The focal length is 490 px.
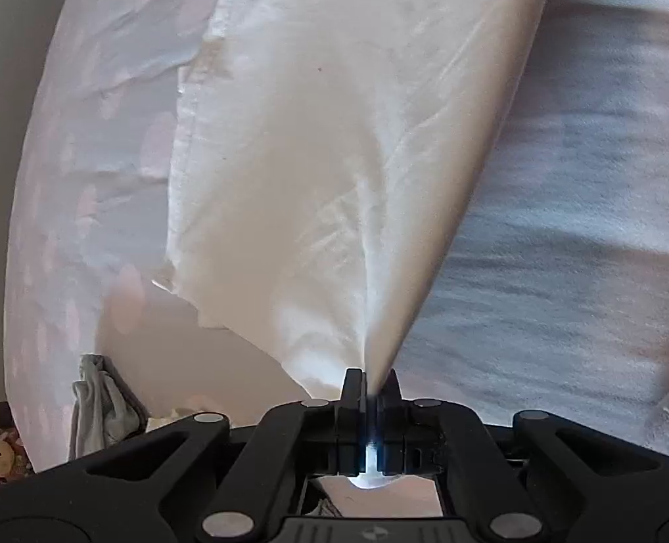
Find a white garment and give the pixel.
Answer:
(357, 103)

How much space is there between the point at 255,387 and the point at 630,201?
0.237m

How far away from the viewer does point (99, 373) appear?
0.454 metres

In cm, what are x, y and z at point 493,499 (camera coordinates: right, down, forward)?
(2.3, 3.4, 6.5)

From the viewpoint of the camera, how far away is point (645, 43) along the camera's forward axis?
15.0 centimetres

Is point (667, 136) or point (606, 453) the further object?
point (667, 136)

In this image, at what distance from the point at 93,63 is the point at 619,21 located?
2.305 feet

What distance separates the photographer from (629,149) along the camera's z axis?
0.157 metres

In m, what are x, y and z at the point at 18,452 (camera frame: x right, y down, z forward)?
(-1.296, 0.726, 1.595)

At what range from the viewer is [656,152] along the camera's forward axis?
0.150m

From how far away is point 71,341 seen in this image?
1.888ft

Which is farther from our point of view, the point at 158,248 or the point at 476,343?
the point at 158,248

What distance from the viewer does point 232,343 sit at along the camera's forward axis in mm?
322

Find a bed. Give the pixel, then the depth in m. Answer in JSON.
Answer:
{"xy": [633, 169], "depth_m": 0.157}

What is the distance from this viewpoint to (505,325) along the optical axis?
0.190 metres

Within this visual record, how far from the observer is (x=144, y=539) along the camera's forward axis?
0.055m

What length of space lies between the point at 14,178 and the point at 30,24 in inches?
23.33

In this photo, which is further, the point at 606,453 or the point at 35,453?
the point at 35,453

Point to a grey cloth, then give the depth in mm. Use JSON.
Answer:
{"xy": [97, 415], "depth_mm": 394}

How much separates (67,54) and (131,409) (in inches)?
28.87
